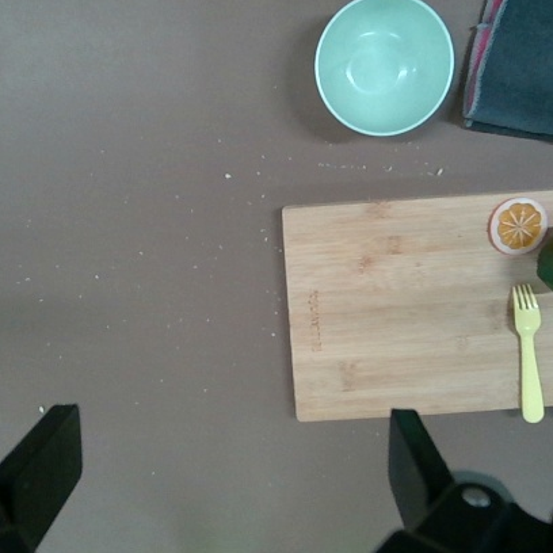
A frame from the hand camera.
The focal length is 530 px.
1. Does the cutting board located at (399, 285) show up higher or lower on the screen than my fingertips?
higher
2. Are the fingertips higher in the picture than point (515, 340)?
no
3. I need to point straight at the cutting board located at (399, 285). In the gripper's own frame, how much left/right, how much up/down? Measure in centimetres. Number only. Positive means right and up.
(+14.2, -4.0)
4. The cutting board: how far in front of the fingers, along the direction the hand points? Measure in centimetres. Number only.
36.9
